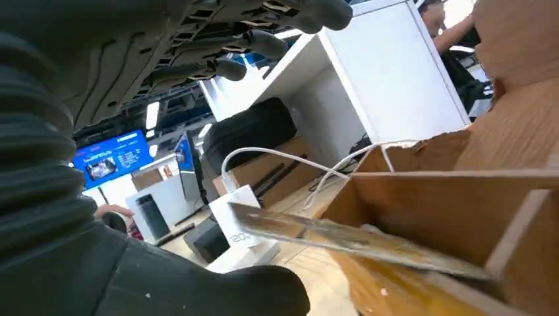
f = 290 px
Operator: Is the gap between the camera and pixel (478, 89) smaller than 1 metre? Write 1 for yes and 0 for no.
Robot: 0
